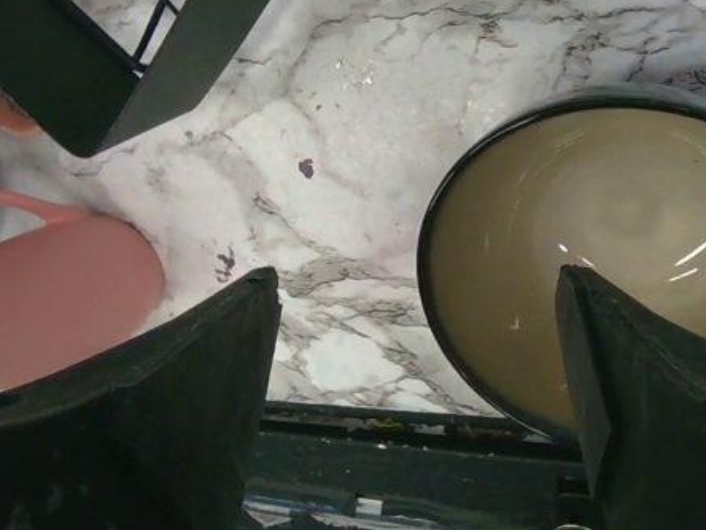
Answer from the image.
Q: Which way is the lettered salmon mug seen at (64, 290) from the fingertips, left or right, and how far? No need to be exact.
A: 0.16m to the left
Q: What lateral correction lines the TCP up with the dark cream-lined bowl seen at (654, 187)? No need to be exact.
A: 0.07m to the right
